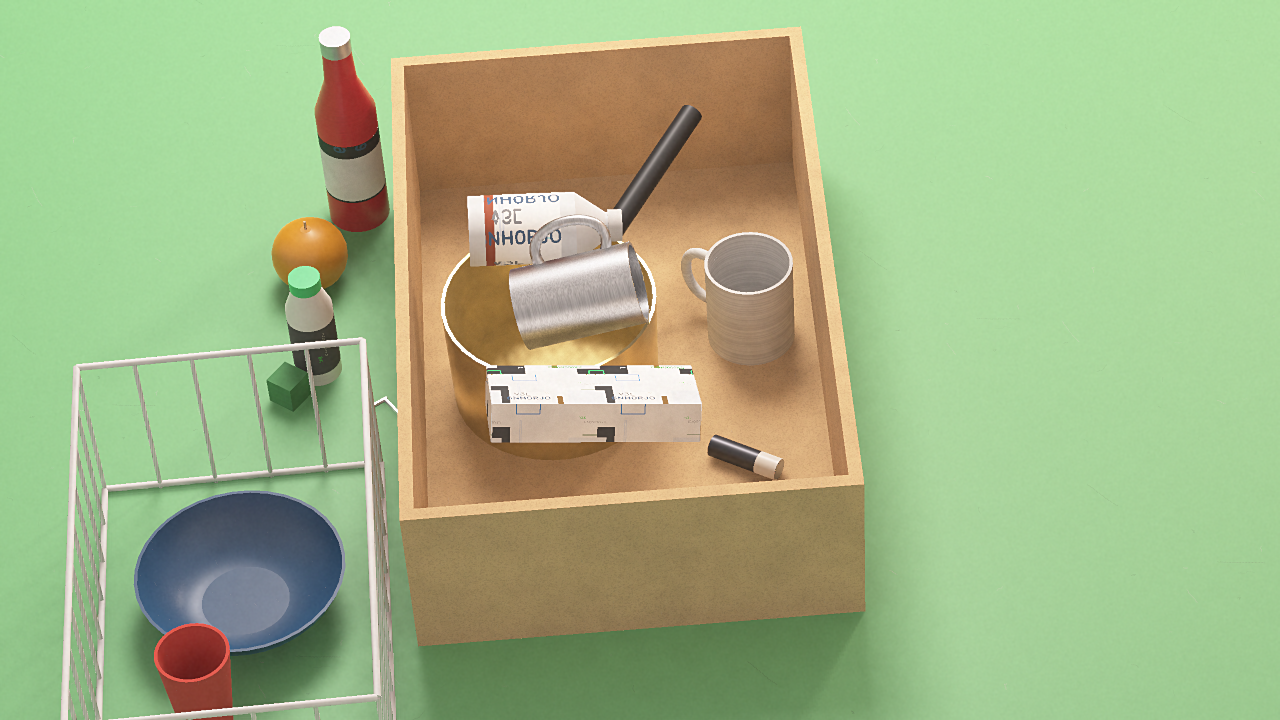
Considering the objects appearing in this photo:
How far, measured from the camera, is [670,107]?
11.725ft

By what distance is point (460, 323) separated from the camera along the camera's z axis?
11.251 ft

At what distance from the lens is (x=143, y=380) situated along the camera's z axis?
3474 millimetres

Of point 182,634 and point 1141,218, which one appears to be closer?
point 182,634

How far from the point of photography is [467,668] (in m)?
3.208

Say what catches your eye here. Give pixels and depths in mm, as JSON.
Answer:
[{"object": "battery", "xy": [745, 457], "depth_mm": 3337}, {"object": "bottle", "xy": [523, 217], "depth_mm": 3348}]

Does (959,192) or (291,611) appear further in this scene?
(959,192)

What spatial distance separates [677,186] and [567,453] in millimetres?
378

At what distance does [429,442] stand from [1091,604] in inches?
25.15

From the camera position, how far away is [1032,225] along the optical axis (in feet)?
11.680

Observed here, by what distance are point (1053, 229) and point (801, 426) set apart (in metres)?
0.360

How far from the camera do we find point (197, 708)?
3.117 metres

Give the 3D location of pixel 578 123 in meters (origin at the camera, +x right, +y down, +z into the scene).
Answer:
(-0.061, -0.234, 3.582)

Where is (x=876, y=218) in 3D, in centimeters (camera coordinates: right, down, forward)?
(23.4, -14.0, 357.8)

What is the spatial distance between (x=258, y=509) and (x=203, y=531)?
54mm

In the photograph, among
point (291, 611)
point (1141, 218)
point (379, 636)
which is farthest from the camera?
point (1141, 218)

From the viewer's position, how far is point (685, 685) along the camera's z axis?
3.183 meters

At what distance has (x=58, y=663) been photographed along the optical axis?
3.236 meters
